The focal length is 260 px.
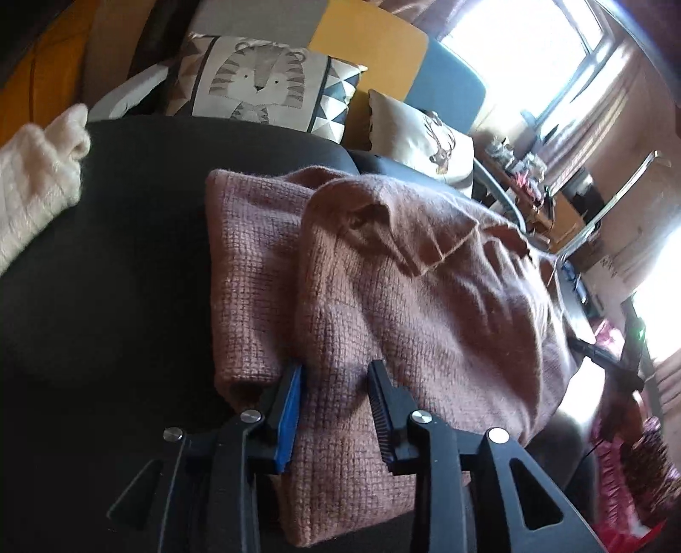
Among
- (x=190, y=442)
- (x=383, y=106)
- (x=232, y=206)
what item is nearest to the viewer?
(x=190, y=442)

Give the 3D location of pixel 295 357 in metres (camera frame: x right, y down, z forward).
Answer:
(-0.018, 0.028, 0.117)

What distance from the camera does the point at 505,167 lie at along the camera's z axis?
43.12 inches

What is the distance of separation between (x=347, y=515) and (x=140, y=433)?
10.3 centimetres

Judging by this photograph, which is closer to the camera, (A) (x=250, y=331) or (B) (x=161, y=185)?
(A) (x=250, y=331)

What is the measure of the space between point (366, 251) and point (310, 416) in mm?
104

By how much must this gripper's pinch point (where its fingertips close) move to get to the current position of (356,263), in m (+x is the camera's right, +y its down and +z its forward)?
(0.013, -0.056, 0.026)

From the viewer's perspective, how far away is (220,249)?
0.134m

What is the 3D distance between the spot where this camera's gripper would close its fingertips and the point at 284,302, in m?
0.042

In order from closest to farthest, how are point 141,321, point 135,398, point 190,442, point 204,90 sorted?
point 190,442
point 135,398
point 141,321
point 204,90

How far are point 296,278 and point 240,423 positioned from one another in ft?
0.291

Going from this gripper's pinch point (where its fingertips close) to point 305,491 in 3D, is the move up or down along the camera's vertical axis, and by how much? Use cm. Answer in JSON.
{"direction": "down", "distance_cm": 4.4}

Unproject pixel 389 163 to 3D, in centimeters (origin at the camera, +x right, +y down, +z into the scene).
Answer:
(8.4, -20.7, 36.1)

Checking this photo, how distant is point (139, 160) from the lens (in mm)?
170

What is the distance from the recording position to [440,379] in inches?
5.70

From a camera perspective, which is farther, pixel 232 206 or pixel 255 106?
pixel 255 106

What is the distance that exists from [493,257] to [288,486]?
263mm

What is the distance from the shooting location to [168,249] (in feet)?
0.477

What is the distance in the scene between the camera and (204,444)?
0.214 feet

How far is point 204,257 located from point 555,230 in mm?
2539

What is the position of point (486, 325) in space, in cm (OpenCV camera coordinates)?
(12.4, 2.3, 18.9)

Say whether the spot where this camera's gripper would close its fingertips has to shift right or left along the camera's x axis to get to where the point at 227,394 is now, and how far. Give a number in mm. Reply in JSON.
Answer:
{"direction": "left", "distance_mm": 49}

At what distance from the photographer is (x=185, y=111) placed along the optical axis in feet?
1.473

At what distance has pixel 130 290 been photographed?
12.1 centimetres

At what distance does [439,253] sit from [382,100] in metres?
0.733

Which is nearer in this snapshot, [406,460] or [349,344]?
[406,460]

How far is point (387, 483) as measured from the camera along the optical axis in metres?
0.096
